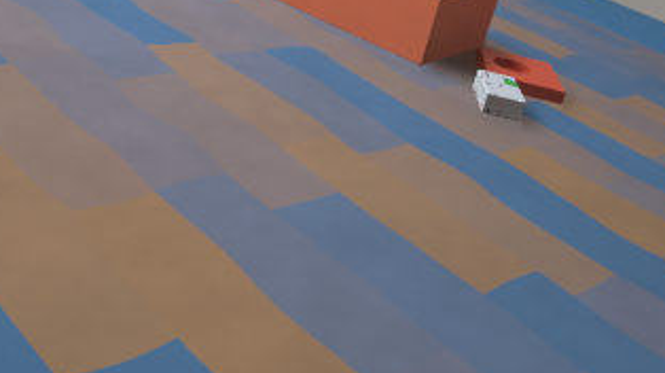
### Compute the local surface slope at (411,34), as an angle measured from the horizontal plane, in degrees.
90

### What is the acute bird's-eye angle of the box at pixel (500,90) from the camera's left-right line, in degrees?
88

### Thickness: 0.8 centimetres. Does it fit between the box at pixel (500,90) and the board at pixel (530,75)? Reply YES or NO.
YES

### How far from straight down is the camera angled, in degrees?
62

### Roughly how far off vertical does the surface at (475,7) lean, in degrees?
0

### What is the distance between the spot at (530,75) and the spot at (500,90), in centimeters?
9.8

